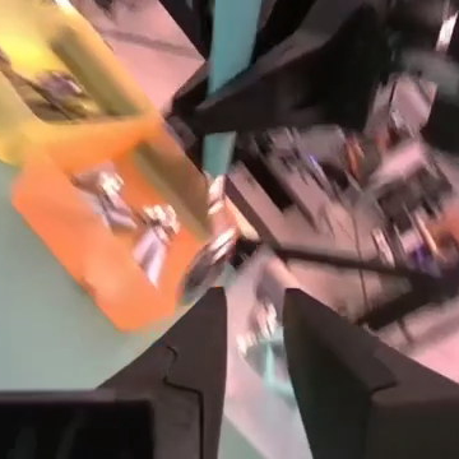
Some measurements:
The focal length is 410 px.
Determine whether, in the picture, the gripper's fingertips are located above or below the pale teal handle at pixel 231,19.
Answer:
Below.
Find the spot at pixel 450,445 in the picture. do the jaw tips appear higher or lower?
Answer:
Higher.
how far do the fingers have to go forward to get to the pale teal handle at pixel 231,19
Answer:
Roughly 6.8 centimeters.
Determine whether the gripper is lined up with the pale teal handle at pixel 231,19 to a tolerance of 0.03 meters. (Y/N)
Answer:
N
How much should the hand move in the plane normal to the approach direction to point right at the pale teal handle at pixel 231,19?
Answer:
Left 0.6 centimeters; up 7.7 centimeters.
